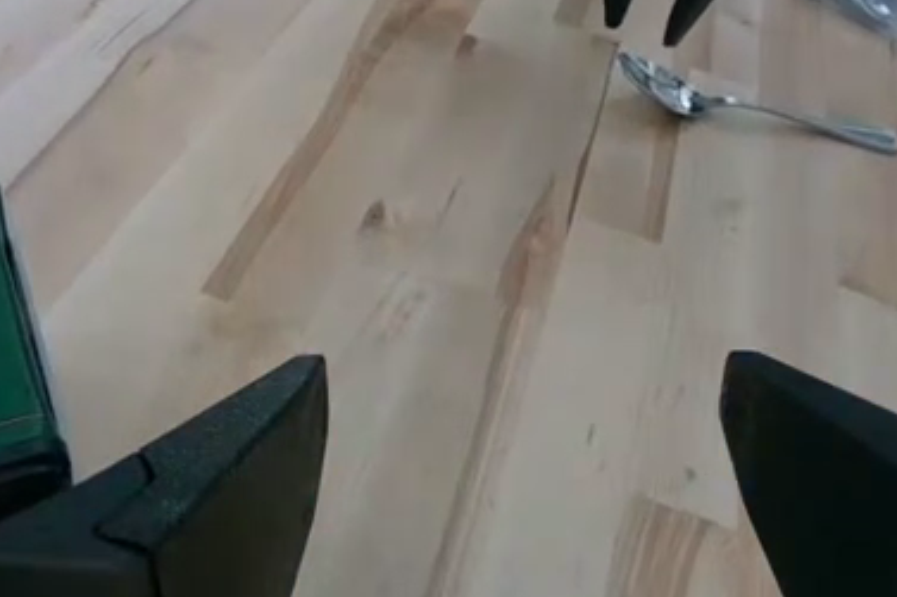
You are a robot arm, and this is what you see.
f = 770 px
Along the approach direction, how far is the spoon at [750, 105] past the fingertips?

The axial distance from the jaws to the spoon at [750, 105] is 14.0 in.

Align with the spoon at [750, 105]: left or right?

The spoon at [750, 105] lies to the gripper's right.

